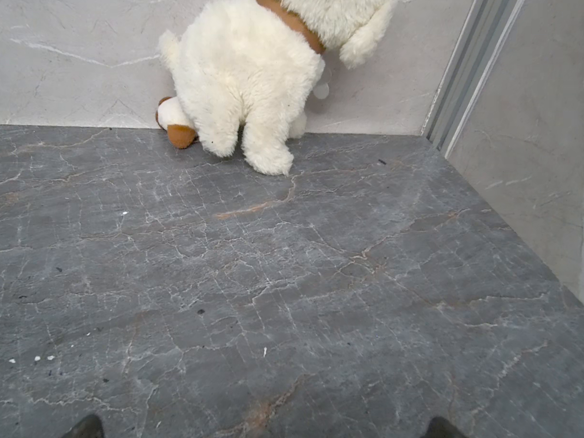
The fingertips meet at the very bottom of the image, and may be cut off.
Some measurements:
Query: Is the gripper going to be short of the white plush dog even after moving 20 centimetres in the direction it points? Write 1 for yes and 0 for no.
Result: 1
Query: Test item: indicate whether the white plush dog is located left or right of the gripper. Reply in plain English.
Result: That's left.
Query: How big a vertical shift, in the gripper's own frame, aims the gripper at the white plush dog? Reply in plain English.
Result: Offset is 9.6 centimetres up.
